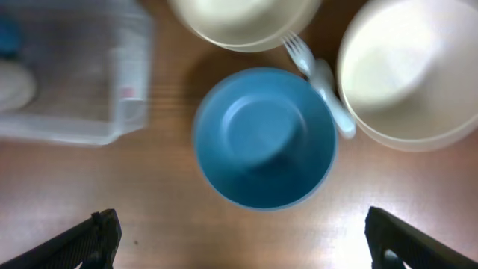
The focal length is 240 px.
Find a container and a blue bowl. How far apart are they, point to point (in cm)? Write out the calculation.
Container: at (87, 48), depth ~ 37.2 cm
Blue bowl: at (264, 134), depth ~ 35.4 cm
Gap in the image plane ~ 30.3 cm
Depth gap = 37.2 - 35.4 = 1.8 cm
Total distance = sqrt(gap in the image plane**2 + depth gap**2) = sqrt(30.3**2 + 1.8**2) = 30.4 cm
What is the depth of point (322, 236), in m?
0.359
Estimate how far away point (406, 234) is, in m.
0.073
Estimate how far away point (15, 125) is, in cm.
28.8
